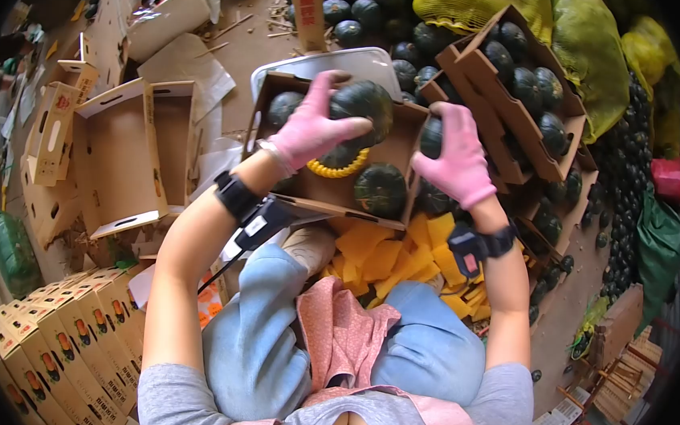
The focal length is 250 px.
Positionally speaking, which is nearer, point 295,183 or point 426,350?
point 426,350

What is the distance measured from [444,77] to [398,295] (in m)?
0.48

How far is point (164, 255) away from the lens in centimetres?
22.3

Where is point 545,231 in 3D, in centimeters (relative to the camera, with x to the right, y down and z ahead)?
(52.8, 5.3, 46.7)

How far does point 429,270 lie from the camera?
563mm

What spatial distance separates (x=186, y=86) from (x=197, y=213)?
39.0cm

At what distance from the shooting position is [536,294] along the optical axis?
25.02 inches

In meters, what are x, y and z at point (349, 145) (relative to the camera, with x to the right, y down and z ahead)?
(0.013, -0.092, 0.329)

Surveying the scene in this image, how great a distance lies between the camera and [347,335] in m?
0.42

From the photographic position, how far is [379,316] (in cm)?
43.8

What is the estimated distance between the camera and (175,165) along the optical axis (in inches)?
18.45

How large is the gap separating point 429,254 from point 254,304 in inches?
16.29

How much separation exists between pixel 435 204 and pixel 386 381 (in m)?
0.40

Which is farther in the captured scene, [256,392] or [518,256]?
[518,256]

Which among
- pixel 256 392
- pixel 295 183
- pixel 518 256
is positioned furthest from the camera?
pixel 295 183

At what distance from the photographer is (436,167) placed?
0.929ft

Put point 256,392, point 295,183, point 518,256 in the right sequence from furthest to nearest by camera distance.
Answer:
point 295,183
point 518,256
point 256,392

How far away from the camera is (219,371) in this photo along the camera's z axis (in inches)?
7.17

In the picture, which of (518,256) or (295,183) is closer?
(518,256)

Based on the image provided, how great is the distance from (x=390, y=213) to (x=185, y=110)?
492mm

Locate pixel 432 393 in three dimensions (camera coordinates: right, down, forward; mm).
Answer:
(112, 214, 218)

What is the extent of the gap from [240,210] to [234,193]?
2.2cm

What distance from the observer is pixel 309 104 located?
10.66 inches
